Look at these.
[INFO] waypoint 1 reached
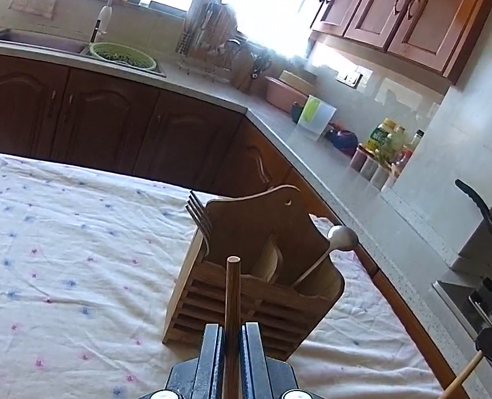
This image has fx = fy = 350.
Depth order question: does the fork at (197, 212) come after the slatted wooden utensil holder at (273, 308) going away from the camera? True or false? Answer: false
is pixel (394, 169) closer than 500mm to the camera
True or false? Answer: false
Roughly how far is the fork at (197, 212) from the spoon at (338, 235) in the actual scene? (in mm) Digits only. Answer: 176
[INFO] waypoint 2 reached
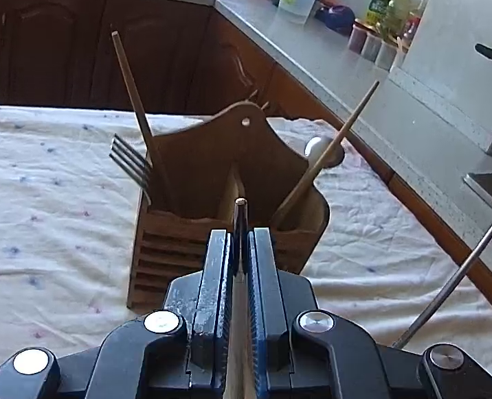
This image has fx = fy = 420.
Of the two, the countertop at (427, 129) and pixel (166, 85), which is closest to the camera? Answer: countertop at (427, 129)
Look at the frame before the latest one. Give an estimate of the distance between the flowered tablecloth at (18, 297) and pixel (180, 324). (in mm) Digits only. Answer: 172
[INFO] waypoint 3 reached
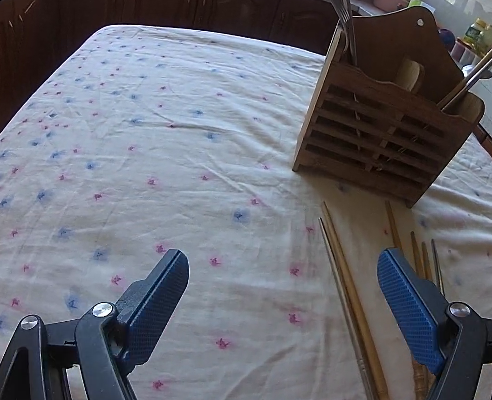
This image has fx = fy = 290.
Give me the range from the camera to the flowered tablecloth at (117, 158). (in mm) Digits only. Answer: 236
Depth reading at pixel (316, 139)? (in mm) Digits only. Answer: 243
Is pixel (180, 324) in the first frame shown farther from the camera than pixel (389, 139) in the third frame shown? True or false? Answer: true
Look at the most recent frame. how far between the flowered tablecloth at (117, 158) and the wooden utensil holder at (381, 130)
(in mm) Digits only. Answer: 230
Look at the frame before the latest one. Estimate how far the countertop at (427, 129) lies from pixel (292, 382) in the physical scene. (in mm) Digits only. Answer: 853
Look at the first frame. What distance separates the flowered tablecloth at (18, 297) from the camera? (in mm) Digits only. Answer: 287
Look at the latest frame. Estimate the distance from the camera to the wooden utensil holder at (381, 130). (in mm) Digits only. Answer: 219
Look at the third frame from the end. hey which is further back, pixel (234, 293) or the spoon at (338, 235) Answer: spoon at (338, 235)
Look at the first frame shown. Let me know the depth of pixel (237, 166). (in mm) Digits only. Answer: 1352
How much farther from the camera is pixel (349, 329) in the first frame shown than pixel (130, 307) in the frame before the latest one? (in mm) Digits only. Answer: 126
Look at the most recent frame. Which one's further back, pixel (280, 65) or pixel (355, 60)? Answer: pixel (280, 65)
